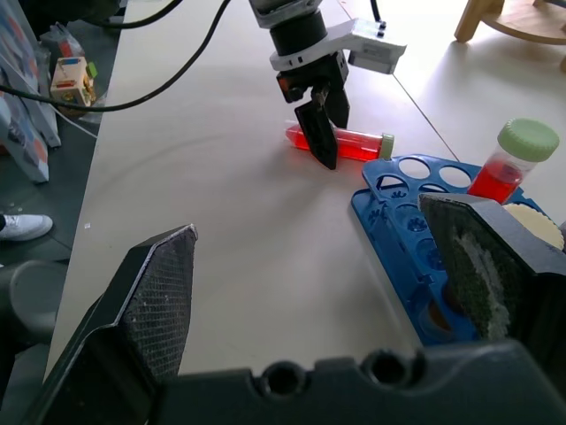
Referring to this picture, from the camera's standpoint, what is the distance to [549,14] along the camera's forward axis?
53.8cm

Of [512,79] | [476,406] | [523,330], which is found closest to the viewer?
[476,406]

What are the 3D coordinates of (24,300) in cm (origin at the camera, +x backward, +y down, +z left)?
(-36.5, 9.3, 26.7)

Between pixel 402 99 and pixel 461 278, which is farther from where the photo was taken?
pixel 402 99

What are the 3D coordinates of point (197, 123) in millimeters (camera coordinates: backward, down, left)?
(-385, -97, 88)

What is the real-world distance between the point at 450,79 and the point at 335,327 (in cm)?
41.2

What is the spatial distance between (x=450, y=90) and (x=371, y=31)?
247 mm

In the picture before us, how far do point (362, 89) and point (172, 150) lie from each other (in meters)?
0.258

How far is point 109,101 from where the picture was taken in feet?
1.286

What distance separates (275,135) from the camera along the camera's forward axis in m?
0.386

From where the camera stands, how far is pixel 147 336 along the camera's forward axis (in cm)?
6.7

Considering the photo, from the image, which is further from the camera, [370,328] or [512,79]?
[512,79]

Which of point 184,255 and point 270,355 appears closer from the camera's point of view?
point 184,255

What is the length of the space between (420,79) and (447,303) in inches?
14.49

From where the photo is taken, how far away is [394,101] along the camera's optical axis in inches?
17.64

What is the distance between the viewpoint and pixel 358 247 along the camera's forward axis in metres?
0.301

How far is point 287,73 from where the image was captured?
312 millimetres

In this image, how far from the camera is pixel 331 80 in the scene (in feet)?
1.030

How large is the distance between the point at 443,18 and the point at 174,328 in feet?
2.403

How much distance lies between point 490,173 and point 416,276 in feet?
0.284

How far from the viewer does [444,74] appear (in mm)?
495

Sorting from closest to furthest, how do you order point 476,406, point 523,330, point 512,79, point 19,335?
point 476,406
point 523,330
point 19,335
point 512,79

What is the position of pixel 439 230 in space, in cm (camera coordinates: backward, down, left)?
(-9.3, 0.5, -4.3)
